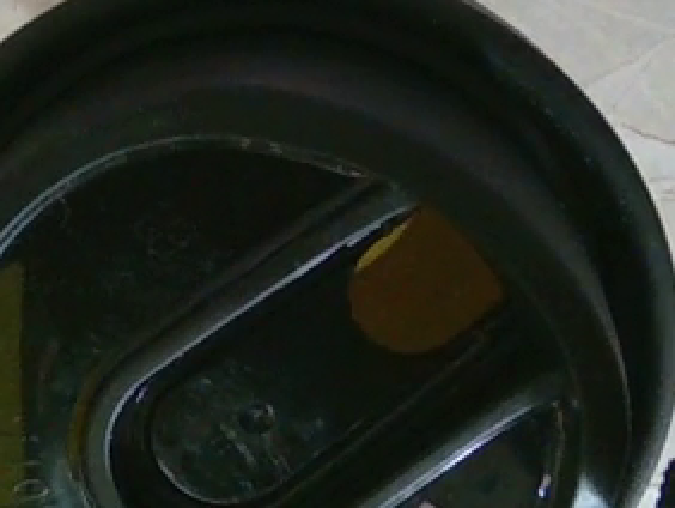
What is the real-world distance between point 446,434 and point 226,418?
0.069 feet

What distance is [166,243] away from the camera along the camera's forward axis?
8.6 cm

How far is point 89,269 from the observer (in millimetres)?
86

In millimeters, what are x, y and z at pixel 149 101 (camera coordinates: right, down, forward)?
(-16, -13, 77)

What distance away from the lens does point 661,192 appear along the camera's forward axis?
21.4 cm

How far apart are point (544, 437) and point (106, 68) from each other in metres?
0.05

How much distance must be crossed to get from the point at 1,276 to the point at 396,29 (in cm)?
4.3

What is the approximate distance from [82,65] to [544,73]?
0.141ft

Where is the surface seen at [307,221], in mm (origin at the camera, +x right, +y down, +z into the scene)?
(-3, -3, 83)

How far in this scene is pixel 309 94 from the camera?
2.97 inches

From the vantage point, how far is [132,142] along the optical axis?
7.7 centimetres

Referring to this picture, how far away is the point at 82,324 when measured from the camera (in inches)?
3.48

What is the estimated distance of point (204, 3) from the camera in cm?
8.2

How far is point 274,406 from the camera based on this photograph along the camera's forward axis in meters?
0.09

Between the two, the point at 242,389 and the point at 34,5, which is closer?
the point at 242,389

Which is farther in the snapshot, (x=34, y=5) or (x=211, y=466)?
(x=34, y=5)

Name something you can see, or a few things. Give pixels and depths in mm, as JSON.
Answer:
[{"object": "black lid", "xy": [271, 322], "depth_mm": 89}]

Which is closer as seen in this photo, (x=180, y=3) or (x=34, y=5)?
(x=180, y=3)
